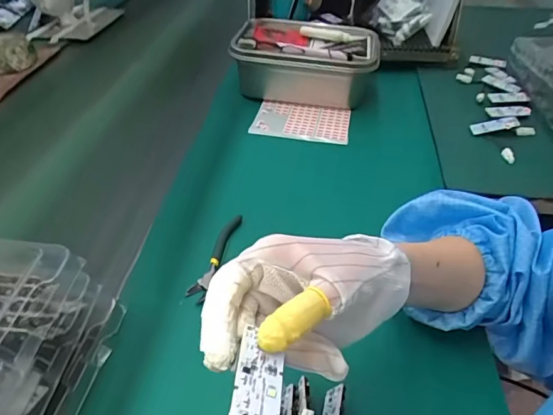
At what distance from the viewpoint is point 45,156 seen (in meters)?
0.786

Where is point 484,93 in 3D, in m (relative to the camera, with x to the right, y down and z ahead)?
(0.361, -0.198, 0.754)

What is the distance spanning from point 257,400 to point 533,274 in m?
0.274

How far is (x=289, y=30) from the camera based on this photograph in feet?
2.458

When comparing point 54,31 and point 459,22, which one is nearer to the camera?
point 459,22

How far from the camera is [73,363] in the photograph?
36.3 centimetres

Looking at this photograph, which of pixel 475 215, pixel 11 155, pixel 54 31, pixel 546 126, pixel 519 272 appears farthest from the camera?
pixel 54 31

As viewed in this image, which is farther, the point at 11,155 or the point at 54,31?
the point at 54,31

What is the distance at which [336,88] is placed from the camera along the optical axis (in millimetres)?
706

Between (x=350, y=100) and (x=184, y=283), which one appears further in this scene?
(x=184, y=283)

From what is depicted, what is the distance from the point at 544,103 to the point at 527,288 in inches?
18.24

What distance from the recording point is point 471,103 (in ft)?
2.491

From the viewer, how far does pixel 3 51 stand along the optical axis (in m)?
0.796

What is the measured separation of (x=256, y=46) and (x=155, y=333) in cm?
48.2

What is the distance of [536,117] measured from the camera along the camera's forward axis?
680mm

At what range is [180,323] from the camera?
41.3 cm

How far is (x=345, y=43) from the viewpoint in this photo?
2.405 feet

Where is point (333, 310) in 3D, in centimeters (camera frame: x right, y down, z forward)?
(3.1, 5.5, 23.2)

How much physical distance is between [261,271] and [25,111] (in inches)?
28.62

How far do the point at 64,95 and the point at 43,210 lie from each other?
0.221 metres

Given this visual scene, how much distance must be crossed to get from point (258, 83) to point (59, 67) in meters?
0.412

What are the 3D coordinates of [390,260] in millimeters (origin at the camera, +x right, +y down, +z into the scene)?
(70, 33, 266)

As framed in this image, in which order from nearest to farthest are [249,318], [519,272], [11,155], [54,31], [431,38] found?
[249,318] < [519,272] < [11,155] < [431,38] < [54,31]
